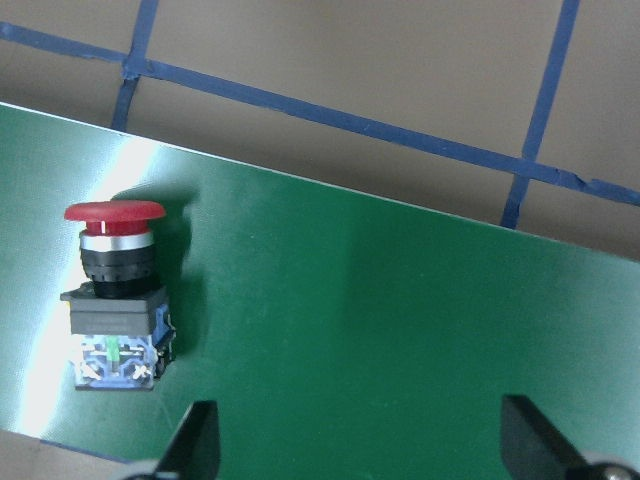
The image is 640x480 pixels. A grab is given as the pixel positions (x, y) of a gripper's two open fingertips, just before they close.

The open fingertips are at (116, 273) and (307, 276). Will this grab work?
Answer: No

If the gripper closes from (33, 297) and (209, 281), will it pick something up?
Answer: Yes

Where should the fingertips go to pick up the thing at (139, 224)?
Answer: [[51, 294], [192, 291]]

